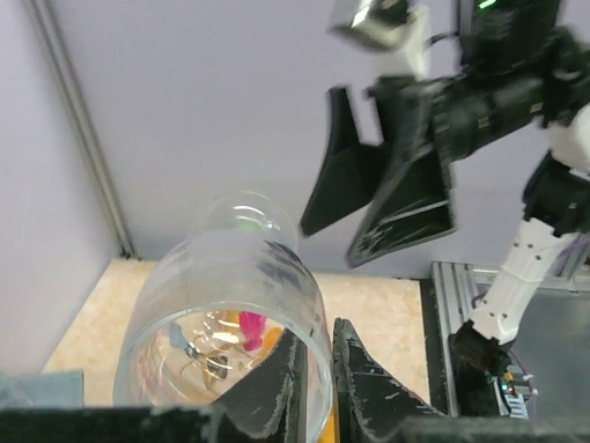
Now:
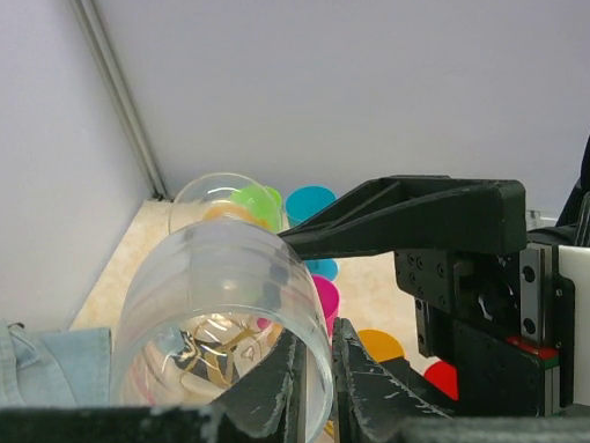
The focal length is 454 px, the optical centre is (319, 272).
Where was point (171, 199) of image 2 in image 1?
[138, 258]
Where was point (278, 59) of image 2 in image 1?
[238, 134]
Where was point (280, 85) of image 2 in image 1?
[240, 155]
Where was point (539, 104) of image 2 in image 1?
[461, 171]
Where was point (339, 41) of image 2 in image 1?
[291, 119]
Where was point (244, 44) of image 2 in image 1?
[209, 121]
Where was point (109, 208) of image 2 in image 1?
[79, 265]
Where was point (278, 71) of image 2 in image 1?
[238, 143]
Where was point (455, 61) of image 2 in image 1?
hidden
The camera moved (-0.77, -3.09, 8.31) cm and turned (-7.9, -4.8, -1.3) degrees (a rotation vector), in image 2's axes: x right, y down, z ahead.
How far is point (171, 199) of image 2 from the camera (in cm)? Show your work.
Same point in image 1: (138, 258)
Lens distortion: small
Corrected for the turn = (138, 258) rotated by (7.9, 4.8, 1.3) degrees = (180, 192)
Parallax in x = 180 - 171 = 9 px, too small to triangulate
Depth by eye ≈ 103.1 cm
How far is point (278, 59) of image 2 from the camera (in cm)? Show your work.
Same point in image 1: (238, 134)
Lens distortion: small
Corrected for the turn = (238, 134) rotated by (7.9, 4.8, 1.3) degrees = (278, 63)
Parallax in y = 63 - 59 = 4 px, too small to triangulate
Depth by eye ≈ 75.8 cm
